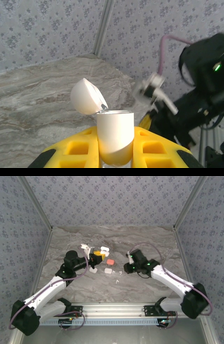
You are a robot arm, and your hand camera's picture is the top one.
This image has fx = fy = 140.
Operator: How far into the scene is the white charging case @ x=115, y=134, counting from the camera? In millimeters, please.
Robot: Roughly 69 mm from the viewpoint.
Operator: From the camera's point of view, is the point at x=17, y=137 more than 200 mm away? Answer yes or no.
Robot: Yes
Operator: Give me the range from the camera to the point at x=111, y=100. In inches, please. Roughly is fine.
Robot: Roughly 22 in from the viewpoint.
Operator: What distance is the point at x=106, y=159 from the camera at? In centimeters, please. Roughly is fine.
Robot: Estimated at 7 cm.
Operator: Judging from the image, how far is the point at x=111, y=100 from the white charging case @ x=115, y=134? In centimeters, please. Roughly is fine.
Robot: The distance is about 49 cm.
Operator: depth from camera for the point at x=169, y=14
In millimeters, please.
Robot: Maybe 641 mm.
